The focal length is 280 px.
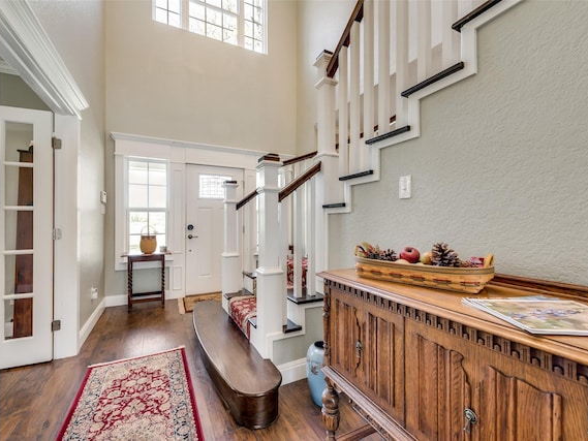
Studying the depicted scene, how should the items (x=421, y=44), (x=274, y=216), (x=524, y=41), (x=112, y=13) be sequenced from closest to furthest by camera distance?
(x=524, y=41), (x=421, y=44), (x=274, y=216), (x=112, y=13)

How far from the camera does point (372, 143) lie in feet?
5.32

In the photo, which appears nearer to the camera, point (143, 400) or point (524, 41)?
point (524, 41)

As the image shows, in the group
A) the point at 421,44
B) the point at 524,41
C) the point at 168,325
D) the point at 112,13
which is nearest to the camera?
the point at 524,41

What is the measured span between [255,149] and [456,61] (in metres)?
3.54

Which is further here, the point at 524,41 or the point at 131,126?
the point at 131,126

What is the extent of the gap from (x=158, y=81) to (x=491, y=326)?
459 centimetres

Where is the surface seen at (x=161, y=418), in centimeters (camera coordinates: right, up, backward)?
(-73, -109, -151)

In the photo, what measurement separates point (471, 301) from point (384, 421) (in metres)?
0.50

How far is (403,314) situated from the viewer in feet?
2.89

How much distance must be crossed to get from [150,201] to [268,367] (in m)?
3.06

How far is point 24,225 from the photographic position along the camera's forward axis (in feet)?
6.87

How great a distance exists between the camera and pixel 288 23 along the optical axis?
16.1 feet

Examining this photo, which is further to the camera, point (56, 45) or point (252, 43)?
point (252, 43)

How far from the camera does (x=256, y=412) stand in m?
1.48

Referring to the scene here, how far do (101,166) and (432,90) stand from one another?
3601 mm

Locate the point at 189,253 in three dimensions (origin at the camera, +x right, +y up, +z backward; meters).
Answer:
(-1.54, -0.49, -4.03)

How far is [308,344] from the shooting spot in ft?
6.45

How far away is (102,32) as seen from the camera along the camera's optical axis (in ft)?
11.4

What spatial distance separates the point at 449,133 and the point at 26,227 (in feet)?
9.62

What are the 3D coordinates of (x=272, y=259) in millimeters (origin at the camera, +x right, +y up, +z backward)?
(-149, -268, -1881)

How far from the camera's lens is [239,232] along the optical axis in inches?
114

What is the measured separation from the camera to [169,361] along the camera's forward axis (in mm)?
2113
